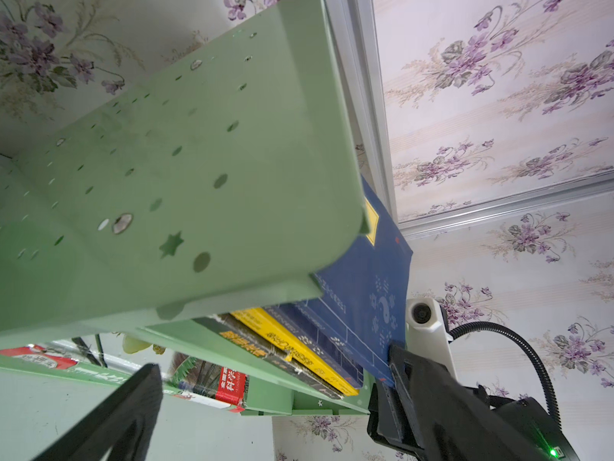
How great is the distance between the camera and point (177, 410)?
400mm

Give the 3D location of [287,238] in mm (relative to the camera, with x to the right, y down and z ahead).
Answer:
(-5, 2, 63)

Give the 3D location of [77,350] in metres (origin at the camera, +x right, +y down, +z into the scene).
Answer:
(-0.152, 0.075, 0.161)

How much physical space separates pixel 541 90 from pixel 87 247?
540 millimetres

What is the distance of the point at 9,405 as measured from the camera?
0.23 meters

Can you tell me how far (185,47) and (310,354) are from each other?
285 millimetres

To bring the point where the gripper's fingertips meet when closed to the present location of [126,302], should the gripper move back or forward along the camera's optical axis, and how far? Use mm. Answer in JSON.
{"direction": "back", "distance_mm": 23}

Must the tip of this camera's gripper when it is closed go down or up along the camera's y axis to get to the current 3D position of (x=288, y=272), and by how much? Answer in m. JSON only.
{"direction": "up", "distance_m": 0.041}

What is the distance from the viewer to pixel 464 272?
675 mm

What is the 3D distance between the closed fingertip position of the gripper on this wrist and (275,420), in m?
0.78

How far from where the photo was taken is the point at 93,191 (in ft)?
0.41

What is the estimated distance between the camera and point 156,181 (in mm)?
105

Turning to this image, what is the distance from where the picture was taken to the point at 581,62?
352 millimetres

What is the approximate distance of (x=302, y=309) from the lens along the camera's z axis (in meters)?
0.13

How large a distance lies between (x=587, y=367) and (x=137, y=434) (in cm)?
81.4

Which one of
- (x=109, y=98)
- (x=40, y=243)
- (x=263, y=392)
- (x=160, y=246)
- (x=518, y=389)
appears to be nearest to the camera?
(x=160, y=246)

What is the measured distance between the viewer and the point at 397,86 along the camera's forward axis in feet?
1.11

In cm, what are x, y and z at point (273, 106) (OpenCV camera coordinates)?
(-1.3, -4.5, 9.9)

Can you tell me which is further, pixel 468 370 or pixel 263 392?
pixel 468 370

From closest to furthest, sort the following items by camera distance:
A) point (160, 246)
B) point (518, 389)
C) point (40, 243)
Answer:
point (160, 246)
point (40, 243)
point (518, 389)

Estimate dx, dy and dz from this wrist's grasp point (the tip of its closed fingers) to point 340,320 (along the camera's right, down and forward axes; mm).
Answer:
(27, 3, 67)

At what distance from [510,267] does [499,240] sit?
6.2 cm

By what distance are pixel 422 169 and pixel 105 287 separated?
1.768ft

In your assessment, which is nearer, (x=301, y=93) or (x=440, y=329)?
(x=301, y=93)

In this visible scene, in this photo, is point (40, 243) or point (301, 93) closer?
point (301, 93)

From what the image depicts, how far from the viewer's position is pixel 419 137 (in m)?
0.43

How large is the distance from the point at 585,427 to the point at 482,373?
17.2cm
